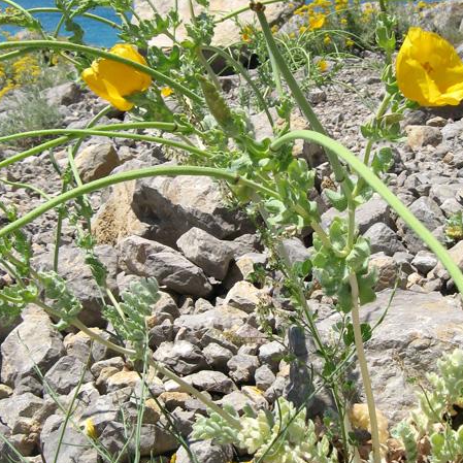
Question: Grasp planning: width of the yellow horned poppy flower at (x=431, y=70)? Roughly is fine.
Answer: 55mm

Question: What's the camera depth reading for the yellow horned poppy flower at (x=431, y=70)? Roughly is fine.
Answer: 475mm

